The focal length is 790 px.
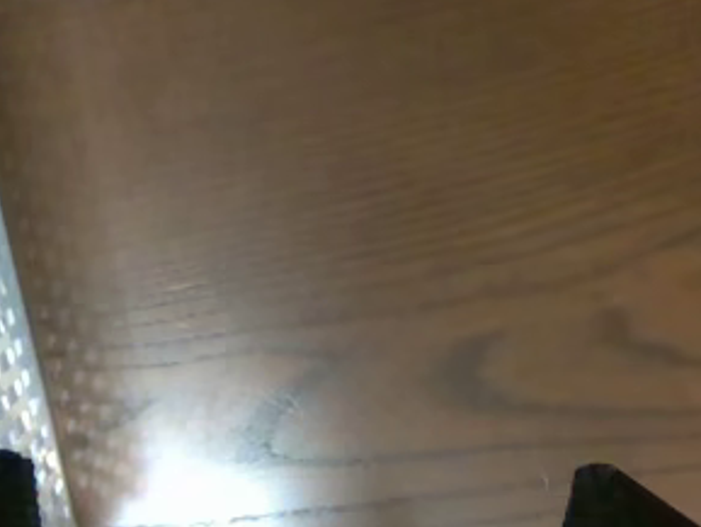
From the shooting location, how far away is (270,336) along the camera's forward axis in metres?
0.356

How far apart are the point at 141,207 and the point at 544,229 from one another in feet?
0.590

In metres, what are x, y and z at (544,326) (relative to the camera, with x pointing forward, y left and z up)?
(0.368, -0.088, -0.028)

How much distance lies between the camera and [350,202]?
0.350 meters

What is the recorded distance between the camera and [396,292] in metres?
0.359

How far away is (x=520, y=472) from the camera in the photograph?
378 millimetres

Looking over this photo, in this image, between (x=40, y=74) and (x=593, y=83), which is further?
(x=593, y=83)

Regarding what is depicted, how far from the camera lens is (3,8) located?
32.2 centimetres

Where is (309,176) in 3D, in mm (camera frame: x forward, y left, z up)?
(346, 19, 39)

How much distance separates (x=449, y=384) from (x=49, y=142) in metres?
0.210

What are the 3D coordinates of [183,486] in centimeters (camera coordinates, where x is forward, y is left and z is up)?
(36.5, 7.8, -10.3)

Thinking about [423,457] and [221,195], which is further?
[423,457]

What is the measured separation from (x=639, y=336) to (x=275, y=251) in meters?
0.172

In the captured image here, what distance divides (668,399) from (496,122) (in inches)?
6.02

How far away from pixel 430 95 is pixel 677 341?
161 millimetres

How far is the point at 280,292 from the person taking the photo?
1.160ft

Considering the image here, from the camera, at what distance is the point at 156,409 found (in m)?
0.357

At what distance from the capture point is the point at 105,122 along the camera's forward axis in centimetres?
33.4

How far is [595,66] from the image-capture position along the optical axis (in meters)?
0.350

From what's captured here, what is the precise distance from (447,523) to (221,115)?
216 millimetres
